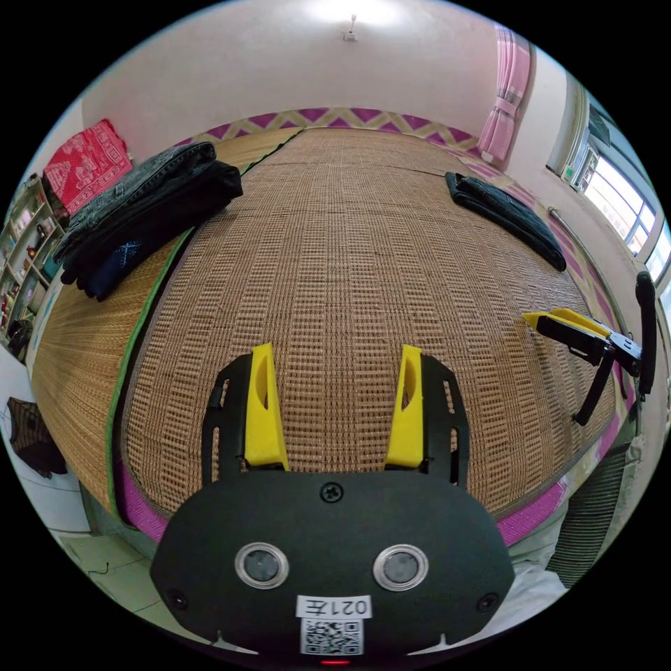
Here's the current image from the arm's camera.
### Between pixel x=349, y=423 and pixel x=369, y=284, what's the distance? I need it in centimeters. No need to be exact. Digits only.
17

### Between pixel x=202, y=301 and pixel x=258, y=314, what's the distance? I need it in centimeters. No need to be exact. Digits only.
10

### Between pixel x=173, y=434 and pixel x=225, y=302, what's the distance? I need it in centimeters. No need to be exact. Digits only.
17

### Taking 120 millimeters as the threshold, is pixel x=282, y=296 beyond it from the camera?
yes

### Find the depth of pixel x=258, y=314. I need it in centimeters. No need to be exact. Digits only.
22

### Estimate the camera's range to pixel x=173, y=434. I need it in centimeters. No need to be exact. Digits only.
16

